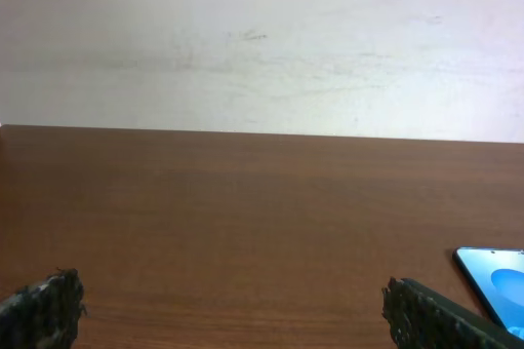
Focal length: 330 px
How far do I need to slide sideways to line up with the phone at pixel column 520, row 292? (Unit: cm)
right by 25 centimetres
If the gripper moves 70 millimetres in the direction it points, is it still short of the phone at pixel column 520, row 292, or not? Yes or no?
yes
